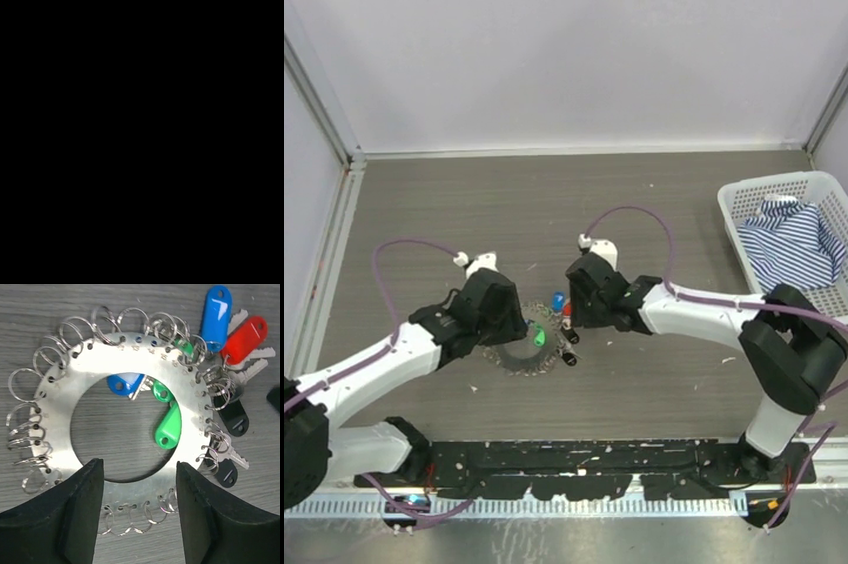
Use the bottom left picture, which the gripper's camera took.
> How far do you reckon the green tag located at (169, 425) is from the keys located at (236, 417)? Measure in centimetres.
6.6 cm
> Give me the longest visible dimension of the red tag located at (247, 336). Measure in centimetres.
4.3 cm
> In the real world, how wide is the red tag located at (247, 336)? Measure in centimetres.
2.3 cm
